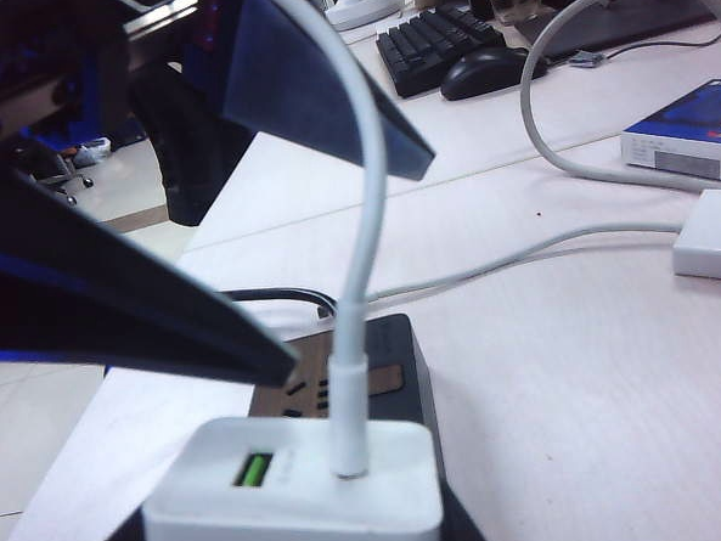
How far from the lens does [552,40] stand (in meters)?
0.647

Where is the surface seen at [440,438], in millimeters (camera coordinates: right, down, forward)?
(32, 68, 224)

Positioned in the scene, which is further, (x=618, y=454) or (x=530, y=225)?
(x=530, y=225)

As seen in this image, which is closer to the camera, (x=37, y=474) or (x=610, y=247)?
(x=610, y=247)

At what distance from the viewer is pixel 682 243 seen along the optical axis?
0.847ft

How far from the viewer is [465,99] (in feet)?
1.980

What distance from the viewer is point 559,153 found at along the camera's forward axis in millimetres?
414

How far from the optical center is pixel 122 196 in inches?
121.90

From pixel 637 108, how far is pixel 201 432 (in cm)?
45.1

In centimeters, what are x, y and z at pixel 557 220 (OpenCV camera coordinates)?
(11.9, -3.0, 33.7)

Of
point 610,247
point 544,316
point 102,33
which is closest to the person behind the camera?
point 102,33

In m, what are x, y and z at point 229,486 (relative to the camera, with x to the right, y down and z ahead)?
(-0.020, 0.033, 0.085)

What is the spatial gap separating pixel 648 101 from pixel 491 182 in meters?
0.155

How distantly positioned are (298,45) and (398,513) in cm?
12.3

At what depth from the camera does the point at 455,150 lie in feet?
1.595

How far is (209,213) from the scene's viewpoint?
1.766 ft

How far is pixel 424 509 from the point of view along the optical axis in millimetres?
80

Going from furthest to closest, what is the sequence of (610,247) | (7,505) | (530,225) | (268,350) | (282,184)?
1. (7,505)
2. (282,184)
3. (530,225)
4. (610,247)
5. (268,350)

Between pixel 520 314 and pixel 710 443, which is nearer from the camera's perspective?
pixel 710 443

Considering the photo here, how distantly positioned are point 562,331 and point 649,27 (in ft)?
1.580

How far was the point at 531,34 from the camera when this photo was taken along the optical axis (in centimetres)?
71.8

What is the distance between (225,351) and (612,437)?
0.514ft

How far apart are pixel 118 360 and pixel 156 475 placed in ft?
0.567
